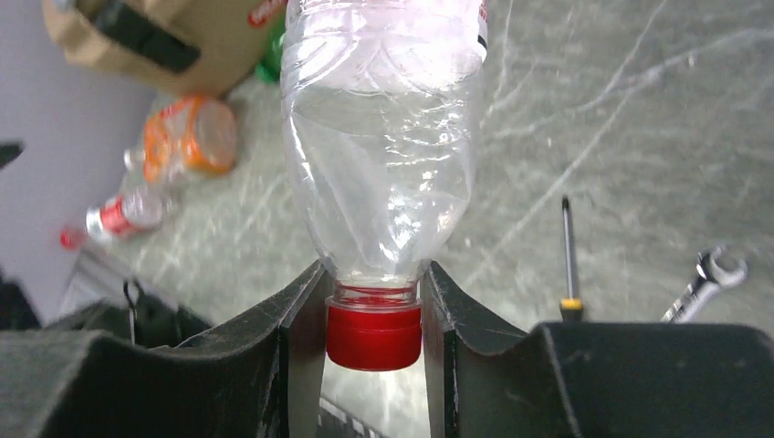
where is the bottle at 382,57 relative to the red cap at 374,339 in camera left/right, up/down, forward/back terms? Use mm.
Answer:
2mm to the right, 83mm up, 5mm forward
Is the red cap at 374,339 too big across to fit between gripper fingers set to 30mm?
Answer:
no
